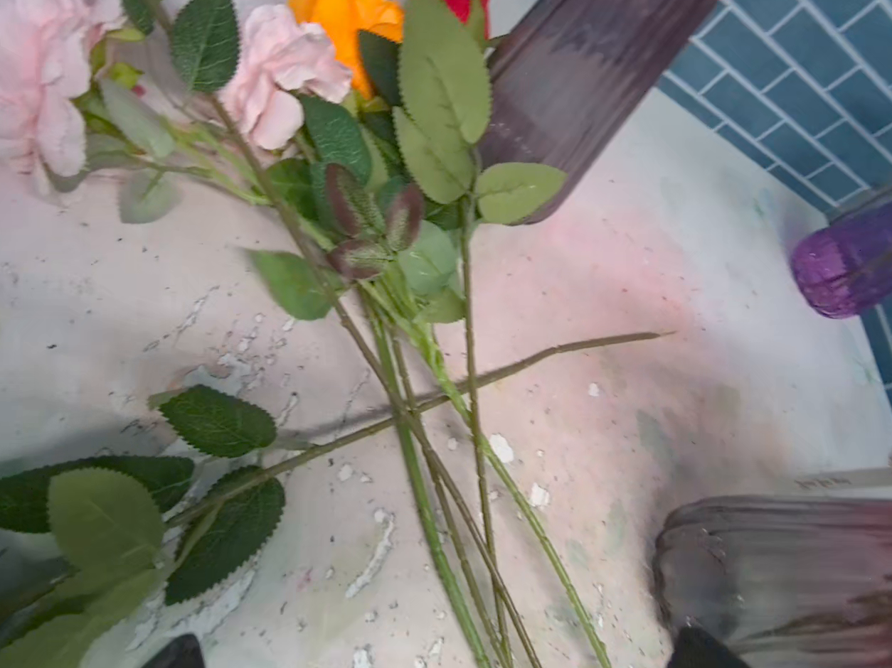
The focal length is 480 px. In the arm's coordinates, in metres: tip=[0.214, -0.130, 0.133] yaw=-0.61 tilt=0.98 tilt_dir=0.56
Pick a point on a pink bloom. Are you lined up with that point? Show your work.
Pink bloom: at (287, 59)
Where the gripper would land if it went straight down: (270, 623)
Error right in the picture ≈ -0.035 m, ignoring height (the point only appears right of the landing spot because of the viewpoint)
Error up in the picture ≈ 0.225 m
Picture right, in the arm's axes = (cos(yaw), sin(yaw)) = (cos(-0.61), sin(-0.61)) = (0.820, -0.573)
Picture up, in the arm's axes = (-sin(yaw), cos(yaw)) = (0.573, 0.820)
Move = error right × picture right + error up × picture up = -0.035 × (0.820, -0.573) + 0.225 × (0.573, 0.820) = (0.100, 0.205) m
Target = tip + move = (0.214, -0.130) + (0.100, 0.205) = (0.314, 0.075) m
Length of the move = √(0.100² + 0.205²) = 0.228 m
Lined up (within 0.02 m)? 0.228 ≥ 0.02, so no
